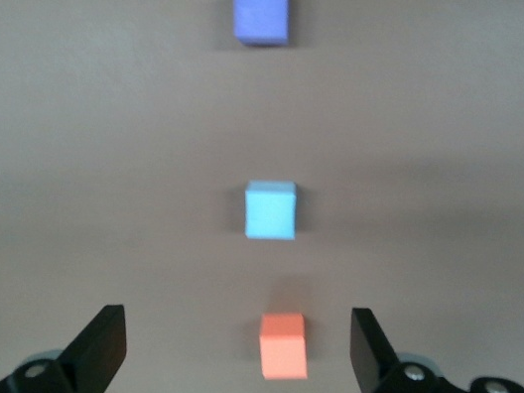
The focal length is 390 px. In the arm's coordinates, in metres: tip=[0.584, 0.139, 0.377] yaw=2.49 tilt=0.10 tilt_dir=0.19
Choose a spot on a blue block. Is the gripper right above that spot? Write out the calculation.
Blue block: at (261, 5)
Where the gripper would land: (274, 168)
Gap right in the picture: about -0.010 m
Gap up in the picture: about 0.198 m
Picture right, in the arm's axes = (cos(yaw), sin(yaw)) = (cos(2.49), sin(2.49)) = (-0.795, 0.606)
Picture up, in the arm's axes = (-sin(yaw), cos(yaw)) = (-0.606, -0.795)
Move = gap right * picture right + gap up * picture up = -0.010 * (-0.795, 0.606) + 0.198 * (-0.606, -0.795) = (-0.112, -0.163) m
New position = tip + move = (0.584, 0.139) + (-0.112, -0.163) = (0.472, -0.024) m
Distance to move = sqrt((-0.112)^2 + (-0.163)^2) = 0.198 m
Lined up (within 0.02 m)? 0.198 >= 0.02, so no
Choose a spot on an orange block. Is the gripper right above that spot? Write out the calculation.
Orange block: at (283, 352)
Where the gripper would land: (274, 168)
Gap right in the picture: about 0.012 m
Gap up in the picture: about -0.249 m
Picture right, in the arm's axes = (cos(yaw), sin(yaw)) = (cos(2.49), sin(2.49)) = (-0.795, 0.606)
Picture up, in the arm's axes = (-sin(yaw), cos(yaw)) = (-0.606, -0.795)
Move = gap right * picture right + gap up * picture up = 0.012 * (-0.795, 0.606) + (-0.249) * (-0.606, -0.795) = (0.141, 0.205) m
New position = tip + move = (0.584, 0.139) + (0.141, 0.205) = (0.725, 0.344) m
Distance to move = sqrt(0.141^2 + 0.205^2) = 0.249 m
Lined up (within 0.02 m)? 0.249 >= 0.02, so no
